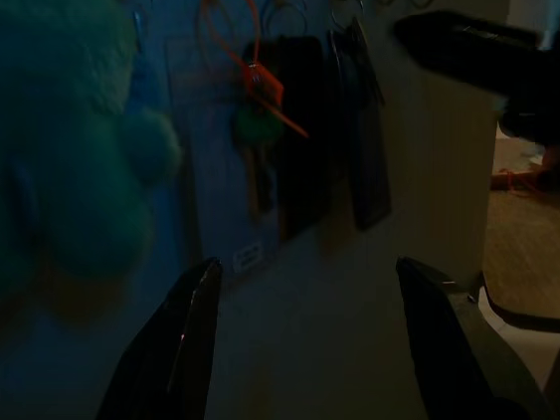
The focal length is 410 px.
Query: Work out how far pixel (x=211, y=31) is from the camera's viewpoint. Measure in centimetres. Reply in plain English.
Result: From the viewpoint of this photo, pixel (x=211, y=31) is 17.7 centimetres away.
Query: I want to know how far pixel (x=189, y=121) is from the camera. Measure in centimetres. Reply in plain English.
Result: The range from the camera to pixel (x=189, y=121) is 17.0 centimetres.
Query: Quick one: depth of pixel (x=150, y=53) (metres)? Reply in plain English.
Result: Measured from the camera, pixel (x=150, y=53) is 0.158 metres away.
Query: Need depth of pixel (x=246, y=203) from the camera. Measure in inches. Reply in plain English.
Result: The estimated depth of pixel (x=246, y=203) from the camera is 7.8 inches.
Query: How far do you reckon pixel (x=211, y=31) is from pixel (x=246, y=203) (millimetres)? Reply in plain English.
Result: The 3D distance between pixel (x=211, y=31) and pixel (x=246, y=203) comes to 78 millimetres.
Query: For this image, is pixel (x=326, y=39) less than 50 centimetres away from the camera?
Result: yes
